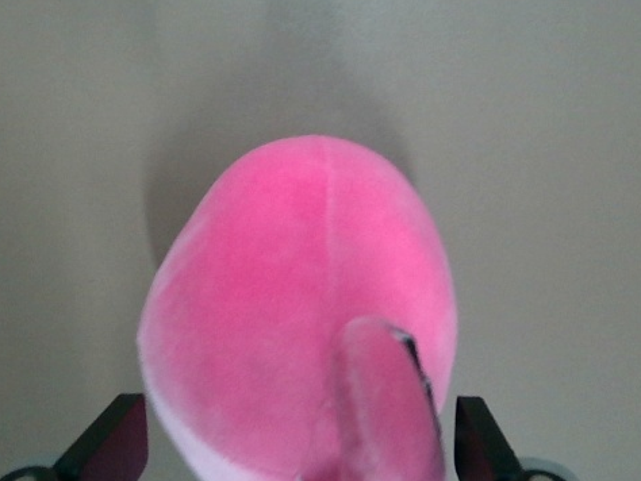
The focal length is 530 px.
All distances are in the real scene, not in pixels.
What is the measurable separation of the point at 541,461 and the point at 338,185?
258 millimetres

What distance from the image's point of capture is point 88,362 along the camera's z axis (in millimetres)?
324

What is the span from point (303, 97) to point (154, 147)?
0.284 ft

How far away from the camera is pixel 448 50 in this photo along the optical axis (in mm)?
281

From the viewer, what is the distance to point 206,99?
28.5 centimetres

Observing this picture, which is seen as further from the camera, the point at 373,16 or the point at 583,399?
the point at 583,399

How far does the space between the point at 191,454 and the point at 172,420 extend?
14 millimetres

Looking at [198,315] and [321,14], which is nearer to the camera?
[198,315]

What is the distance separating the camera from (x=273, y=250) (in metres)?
0.202

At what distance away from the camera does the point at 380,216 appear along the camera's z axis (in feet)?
0.699

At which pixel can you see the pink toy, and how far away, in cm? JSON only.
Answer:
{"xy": [304, 293], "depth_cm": 19.3}

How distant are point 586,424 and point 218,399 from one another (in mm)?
278

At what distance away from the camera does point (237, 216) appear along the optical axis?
0.212 m

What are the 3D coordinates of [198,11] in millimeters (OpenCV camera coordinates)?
(-64, -120, 273)

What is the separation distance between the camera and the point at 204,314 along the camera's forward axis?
0.196m

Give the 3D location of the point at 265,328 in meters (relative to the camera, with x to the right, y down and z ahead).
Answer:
(-0.020, 0.032, 0.189)

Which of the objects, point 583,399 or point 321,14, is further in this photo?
point 583,399

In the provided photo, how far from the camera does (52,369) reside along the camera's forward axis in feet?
1.064
